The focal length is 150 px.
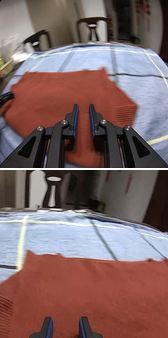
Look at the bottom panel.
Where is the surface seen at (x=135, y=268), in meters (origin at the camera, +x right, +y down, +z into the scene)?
(0.091, 0.022, 0.243)

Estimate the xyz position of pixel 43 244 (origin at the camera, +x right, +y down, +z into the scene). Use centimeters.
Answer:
(-7.3, -1.9, 25.4)

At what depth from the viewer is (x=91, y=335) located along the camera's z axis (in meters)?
0.086

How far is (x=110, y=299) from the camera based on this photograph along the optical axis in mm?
163

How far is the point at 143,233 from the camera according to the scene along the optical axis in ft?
1.434

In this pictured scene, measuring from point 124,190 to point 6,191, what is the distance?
7.314 ft

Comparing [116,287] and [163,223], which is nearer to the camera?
[116,287]

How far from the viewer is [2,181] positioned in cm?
74.5

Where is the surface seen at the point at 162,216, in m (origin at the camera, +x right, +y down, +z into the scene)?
(1.479, -0.765, 2.383)

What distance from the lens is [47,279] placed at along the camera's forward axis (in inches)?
6.54

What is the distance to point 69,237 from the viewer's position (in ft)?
0.958

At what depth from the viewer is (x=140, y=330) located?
0.133 m

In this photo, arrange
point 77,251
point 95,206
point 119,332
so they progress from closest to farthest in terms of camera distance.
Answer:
point 119,332, point 77,251, point 95,206

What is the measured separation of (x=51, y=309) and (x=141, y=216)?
7.947ft

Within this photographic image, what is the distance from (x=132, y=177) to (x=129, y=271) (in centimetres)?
255.8

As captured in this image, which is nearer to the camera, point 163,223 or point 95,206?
point 163,223

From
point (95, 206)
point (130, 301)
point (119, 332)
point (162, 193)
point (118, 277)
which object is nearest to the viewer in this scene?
point (119, 332)

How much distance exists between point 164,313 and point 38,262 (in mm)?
183

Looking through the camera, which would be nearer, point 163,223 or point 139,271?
point 139,271

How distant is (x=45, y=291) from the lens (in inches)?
5.89

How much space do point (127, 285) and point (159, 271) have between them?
0.101m

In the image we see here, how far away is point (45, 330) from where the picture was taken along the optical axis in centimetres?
8.8

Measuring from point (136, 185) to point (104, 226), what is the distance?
2304 mm
